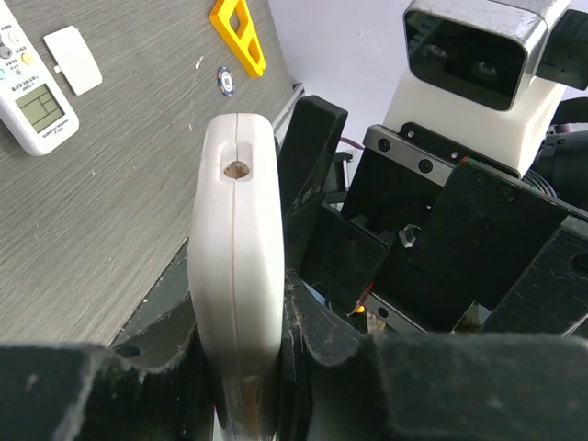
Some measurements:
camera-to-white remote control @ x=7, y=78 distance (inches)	9.7
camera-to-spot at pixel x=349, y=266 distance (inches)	7.7
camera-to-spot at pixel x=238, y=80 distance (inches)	22.9
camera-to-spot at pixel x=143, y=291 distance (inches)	15.1
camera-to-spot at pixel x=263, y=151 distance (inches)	3.2
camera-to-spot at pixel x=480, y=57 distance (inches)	5.3
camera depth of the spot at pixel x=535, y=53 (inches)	5.0
